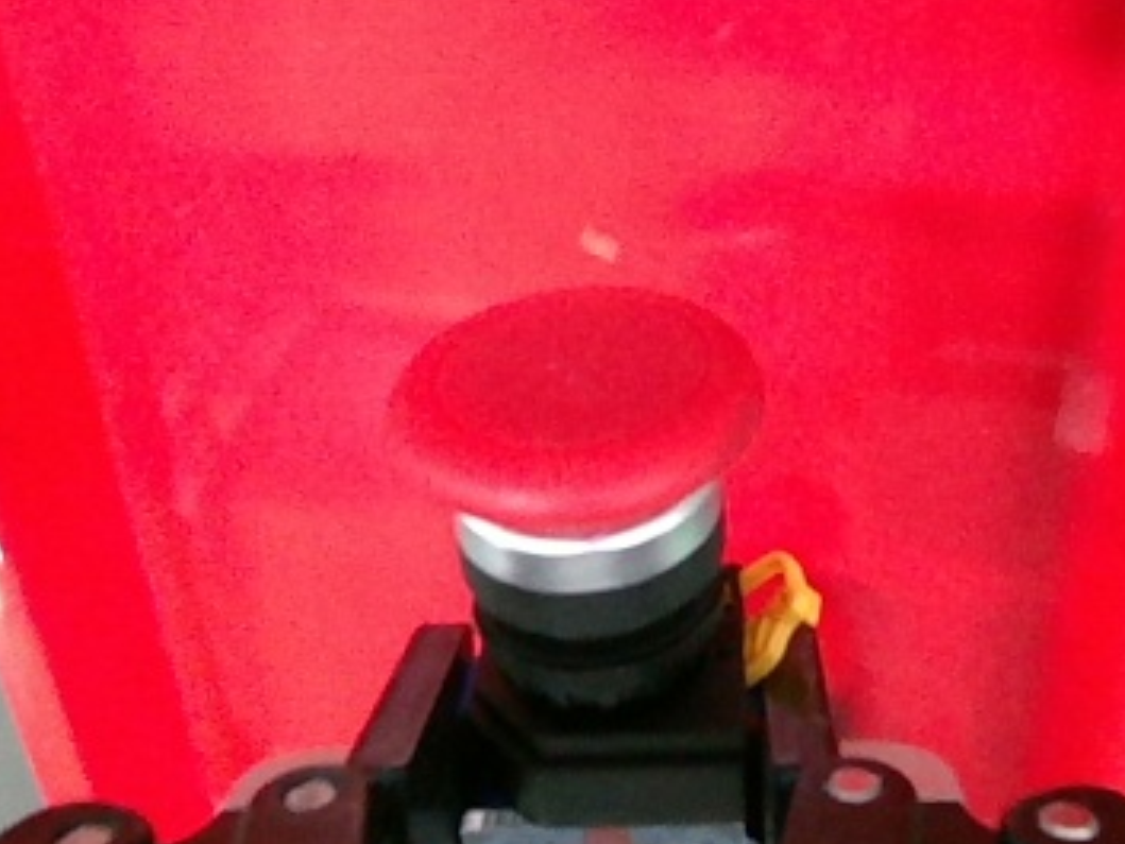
[request] I need the width of the red-cap button.
A) 0.036m B) 0.010m C) 0.019m
[reply] A
